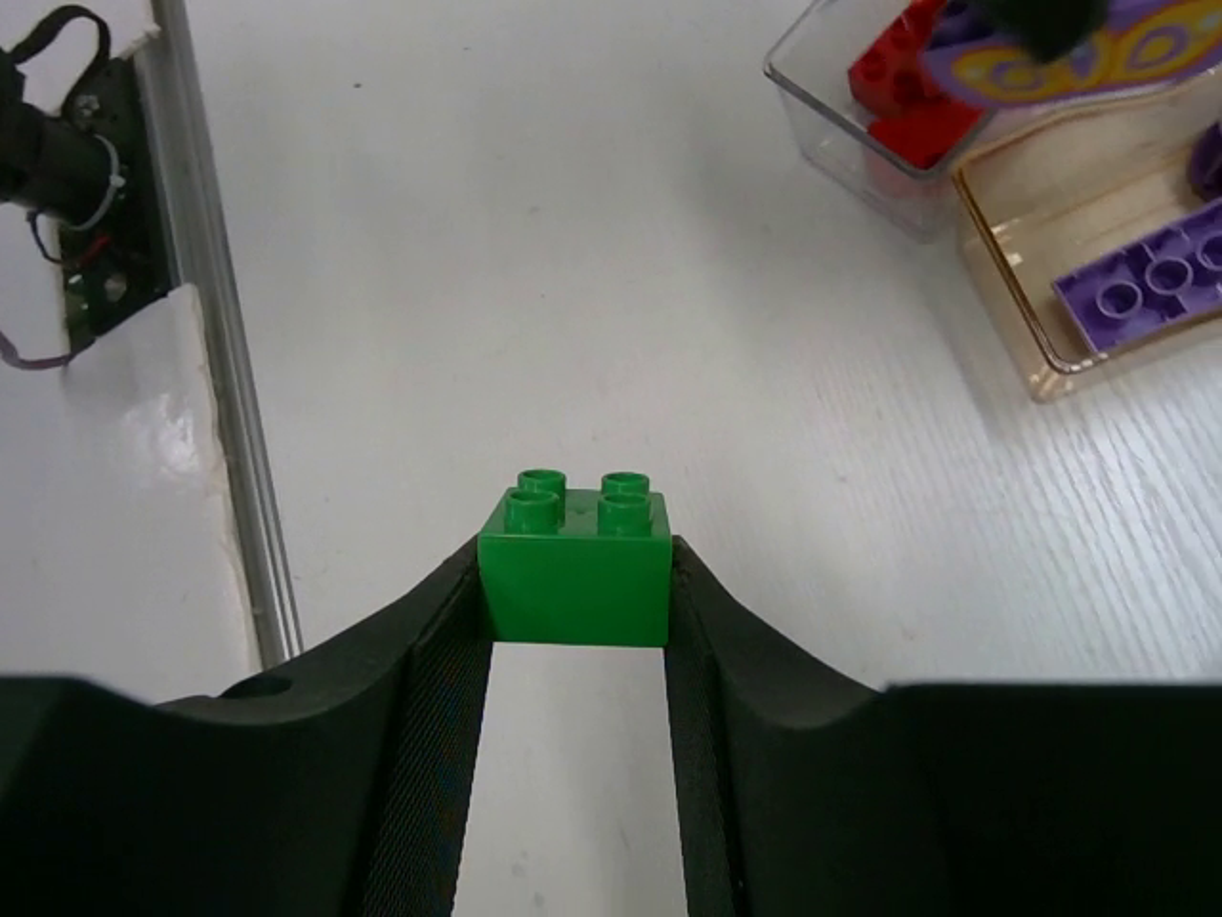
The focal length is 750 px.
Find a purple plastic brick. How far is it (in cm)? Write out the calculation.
Pixel: (1159, 281)
Endpoints: (1136, 242), (1174, 321)
Apparent size = sqrt((1174 - 1136)^2 + (321 - 242)^2) = 88 px
Physical size ≈ 3.0 cm
Depth = focal length * physical size / apparent size = 750 * 3.0 / 88 = 25.6 cm
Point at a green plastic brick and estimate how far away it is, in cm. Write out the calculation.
Pixel: (575, 562)
Endpoints: (477, 554), (670, 560)
Apparent size = sqrt((670 - 477)^2 + (560 - 554)^2) = 193 px
Physical size ≈ 3.2 cm
Depth = focal length * physical size / apparent size = 750 * 3.2 / 193 = 12.4 cm
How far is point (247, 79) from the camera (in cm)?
48.3
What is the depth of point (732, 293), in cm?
33.5
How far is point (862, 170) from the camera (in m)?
0.31
